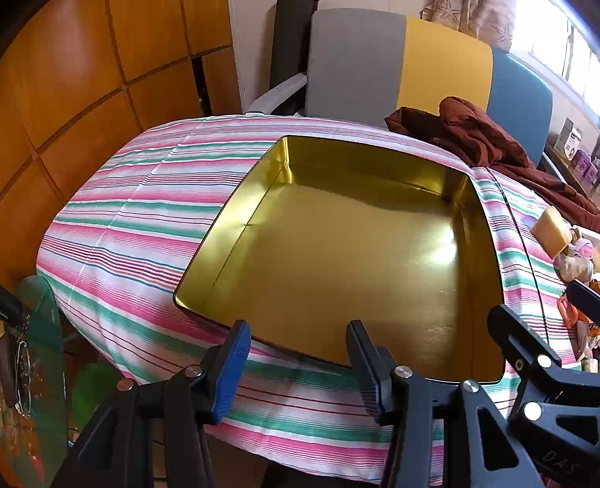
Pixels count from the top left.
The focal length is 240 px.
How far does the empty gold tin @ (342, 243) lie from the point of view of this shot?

About 25.9 cm.

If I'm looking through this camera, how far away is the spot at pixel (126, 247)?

About 27.0 cm.

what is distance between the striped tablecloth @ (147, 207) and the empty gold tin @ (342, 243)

About 29.8 cm.

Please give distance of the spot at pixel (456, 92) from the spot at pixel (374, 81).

About 33.1 cm.

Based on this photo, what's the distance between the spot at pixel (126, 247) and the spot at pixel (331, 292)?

About 27.8 cm.

